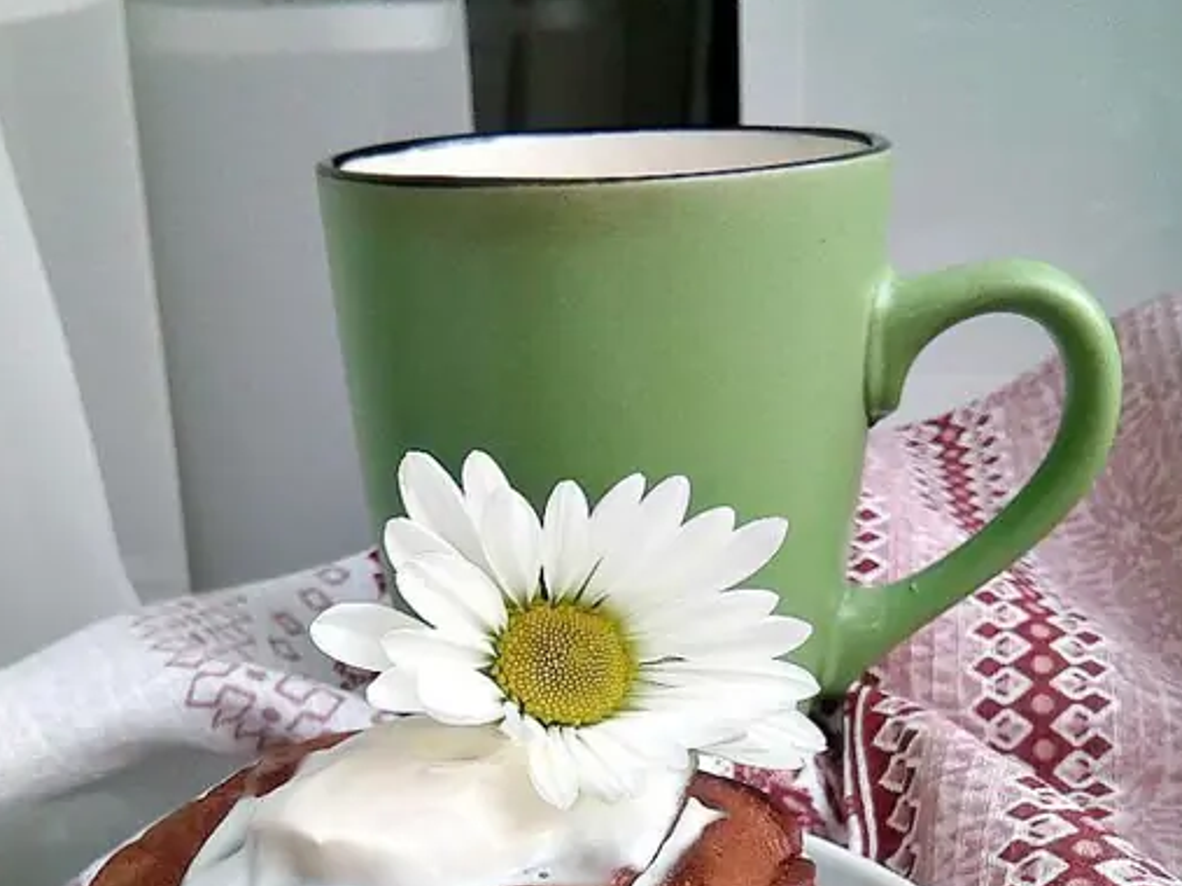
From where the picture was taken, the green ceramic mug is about 37.1 cm away.
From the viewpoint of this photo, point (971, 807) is 41.4 cm away.
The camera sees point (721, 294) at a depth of 36.9 cm.
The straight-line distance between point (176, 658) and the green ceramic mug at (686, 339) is 13.0 cm.
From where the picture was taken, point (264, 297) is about 51.7 cm away.
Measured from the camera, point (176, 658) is 45.3 cm away.
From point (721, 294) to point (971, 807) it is 10.1 cm.
